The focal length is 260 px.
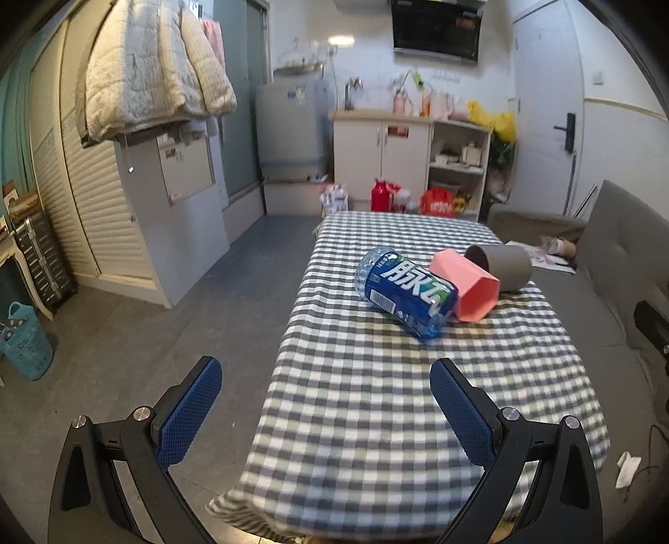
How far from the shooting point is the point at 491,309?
30.0 centimetres

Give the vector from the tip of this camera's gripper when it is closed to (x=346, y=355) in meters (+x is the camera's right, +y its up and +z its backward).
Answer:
(0.022, -0.037, -0.130)

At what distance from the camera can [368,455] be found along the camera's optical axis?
17.4 centimetres

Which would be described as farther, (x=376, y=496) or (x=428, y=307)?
(x=428, y=307)

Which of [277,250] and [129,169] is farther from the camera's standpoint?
[277,250]

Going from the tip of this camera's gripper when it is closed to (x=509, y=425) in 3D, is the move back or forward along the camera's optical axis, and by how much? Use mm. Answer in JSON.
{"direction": "back", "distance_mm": 74}

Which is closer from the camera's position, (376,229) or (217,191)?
(376,229)

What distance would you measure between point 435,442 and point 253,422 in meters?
0.66

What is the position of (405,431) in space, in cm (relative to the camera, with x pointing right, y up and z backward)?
(6.9, -12.4, -18.9)

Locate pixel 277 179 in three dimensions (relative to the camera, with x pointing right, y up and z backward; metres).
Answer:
(-0.377, 0.832, -1.855)

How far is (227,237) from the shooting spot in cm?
153.6

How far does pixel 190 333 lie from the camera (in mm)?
982

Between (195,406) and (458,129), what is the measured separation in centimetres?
225.6

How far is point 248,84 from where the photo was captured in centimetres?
142.5

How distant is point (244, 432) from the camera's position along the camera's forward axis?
65.4 cm

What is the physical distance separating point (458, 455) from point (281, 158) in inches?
78.14

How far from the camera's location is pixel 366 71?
1.57 meters

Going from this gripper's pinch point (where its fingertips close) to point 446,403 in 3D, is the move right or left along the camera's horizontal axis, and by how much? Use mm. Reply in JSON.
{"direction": "right", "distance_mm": 50}

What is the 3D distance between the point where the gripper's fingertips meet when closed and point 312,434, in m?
0.11

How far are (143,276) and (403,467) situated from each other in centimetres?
134.2

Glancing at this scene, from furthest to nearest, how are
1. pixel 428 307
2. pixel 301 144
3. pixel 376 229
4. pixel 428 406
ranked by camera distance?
1. pixel 301 144
2. pixel 376 229
3. pixel 428 307
4. pixel 428 406

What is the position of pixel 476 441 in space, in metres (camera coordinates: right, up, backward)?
(0.050, -0.051, -0.063)

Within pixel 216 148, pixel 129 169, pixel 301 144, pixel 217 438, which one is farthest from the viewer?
pixel 301 144

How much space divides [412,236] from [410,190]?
1.51 metres

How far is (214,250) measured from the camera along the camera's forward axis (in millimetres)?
1421

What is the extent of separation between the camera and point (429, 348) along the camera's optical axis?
10.30 inches

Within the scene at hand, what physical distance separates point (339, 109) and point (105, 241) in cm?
198.7
